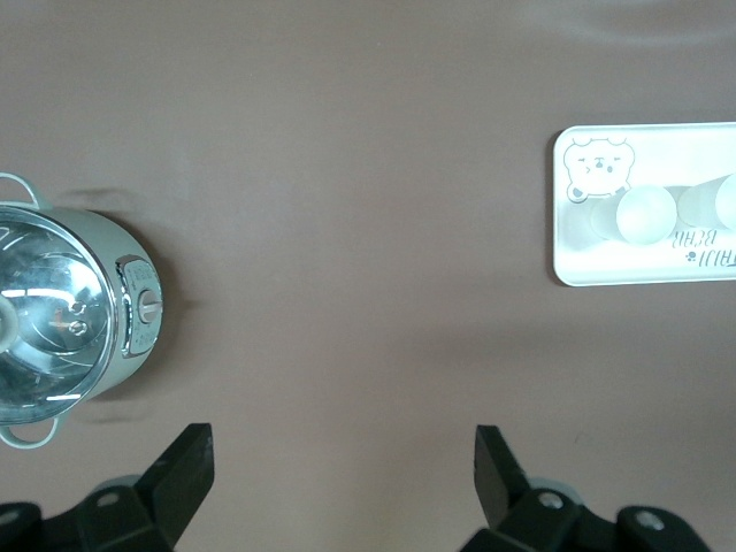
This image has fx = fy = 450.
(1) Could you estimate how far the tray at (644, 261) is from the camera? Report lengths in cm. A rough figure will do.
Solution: 64cm
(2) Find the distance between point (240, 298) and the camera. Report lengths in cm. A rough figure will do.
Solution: 62cm
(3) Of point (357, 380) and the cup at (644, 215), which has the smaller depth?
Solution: the cup at (644, 215)
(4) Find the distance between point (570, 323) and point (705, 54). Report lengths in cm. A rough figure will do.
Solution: 42cm
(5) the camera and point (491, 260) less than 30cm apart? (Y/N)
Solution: N
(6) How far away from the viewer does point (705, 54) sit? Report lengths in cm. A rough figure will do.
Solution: 62cm
